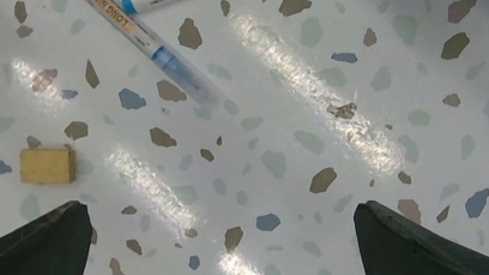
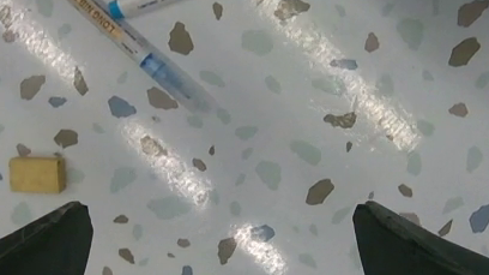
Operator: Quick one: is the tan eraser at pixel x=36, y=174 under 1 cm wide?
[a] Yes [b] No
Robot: [b]
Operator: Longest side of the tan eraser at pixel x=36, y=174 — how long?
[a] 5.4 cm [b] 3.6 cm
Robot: [b]
